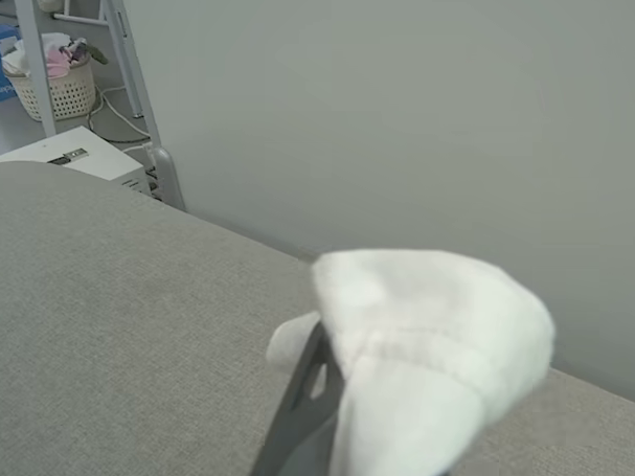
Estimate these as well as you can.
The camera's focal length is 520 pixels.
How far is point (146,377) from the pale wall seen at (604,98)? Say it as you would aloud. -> Forty-one centimetres.
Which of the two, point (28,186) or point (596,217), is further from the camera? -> Point (28,186).
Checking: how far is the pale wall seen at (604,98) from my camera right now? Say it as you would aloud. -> Forty-one centimetres.
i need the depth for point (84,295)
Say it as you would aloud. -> Forty-three centimetres.
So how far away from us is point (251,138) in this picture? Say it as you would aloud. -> Seventy-two centimetres.
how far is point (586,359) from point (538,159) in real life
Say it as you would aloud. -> Twenty-four centimetres.
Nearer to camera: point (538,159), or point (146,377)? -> Point (146,377).
